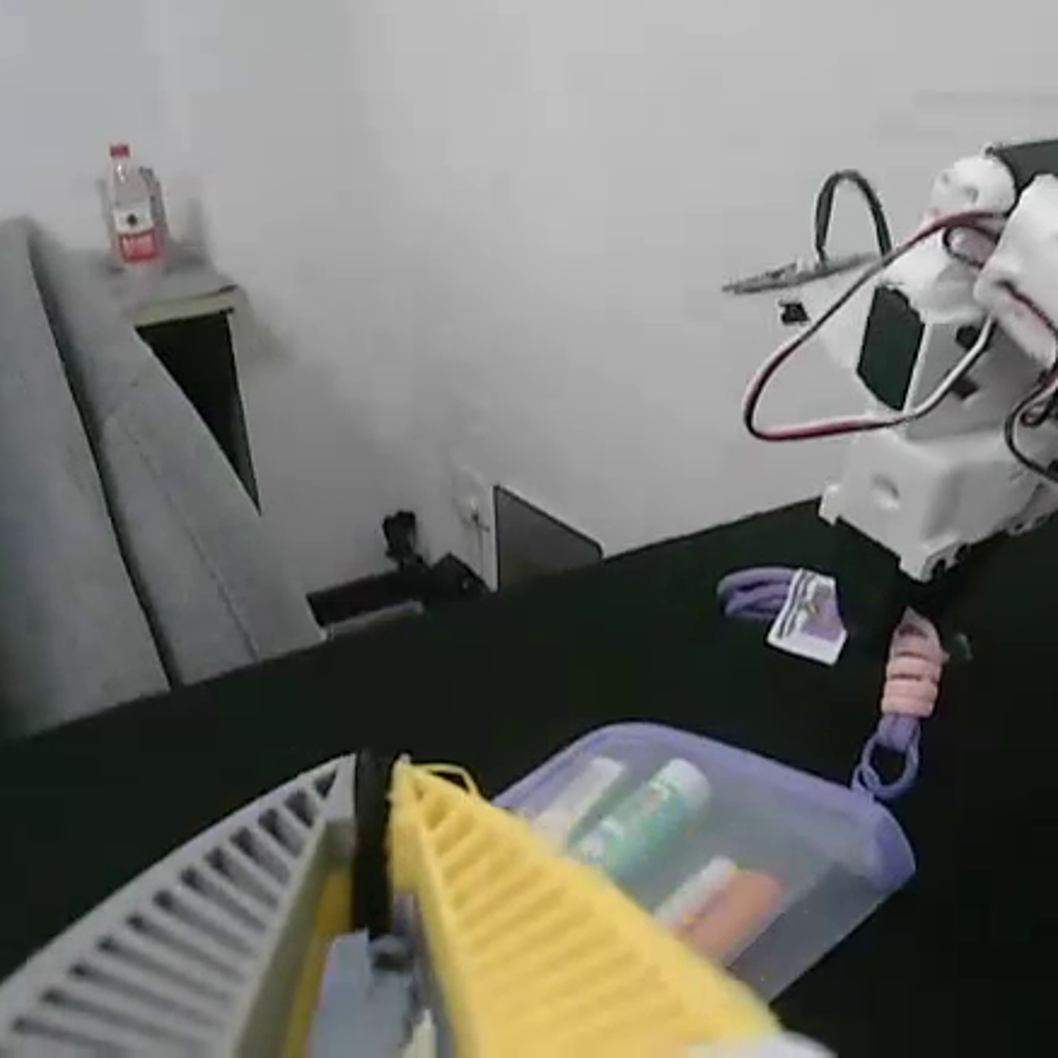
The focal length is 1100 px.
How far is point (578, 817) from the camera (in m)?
0.411
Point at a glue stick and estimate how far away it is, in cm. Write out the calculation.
Location: (675, 793)
Edges: (623, 799), (663, 841)
Size in the image = sqrt((663 - 623)^2 + (841 - 799)^2) = 58 px
True size: about 2.1 cm
Distance = focal length * true size / size in the image = 1100 * 2.1 / 58 = 39.8 cm
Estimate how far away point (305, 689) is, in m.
0.491
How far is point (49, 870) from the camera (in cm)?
41.3
